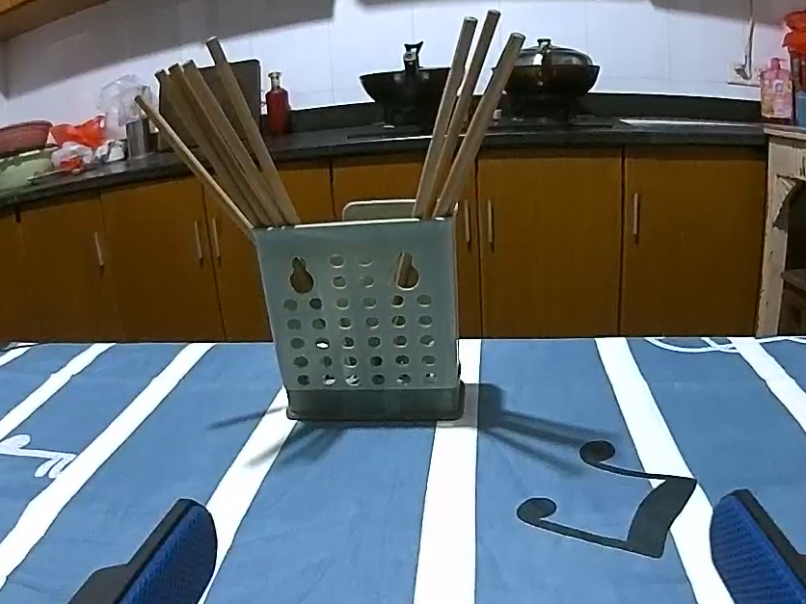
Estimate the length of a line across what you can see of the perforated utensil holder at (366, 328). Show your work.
Real size ≈ 12.9 cm
Edges: (269, 318), (456, 307)
Apparent size = √((456 − 269)² + (318 − 307)²) = 187 px
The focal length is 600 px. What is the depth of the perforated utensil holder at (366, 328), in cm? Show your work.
Distance = focal length × real size ÷ apparent size = 600 × 12.9 ÷ 187 = 41.4 cm
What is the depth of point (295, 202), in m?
1.528
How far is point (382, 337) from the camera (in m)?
0.396
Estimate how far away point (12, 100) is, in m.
1.959
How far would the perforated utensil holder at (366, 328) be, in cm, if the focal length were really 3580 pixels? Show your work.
Distance = focal length × real size ÷ apparent size = 3580 × 12.9 ÷ 187 = 247.0 cm
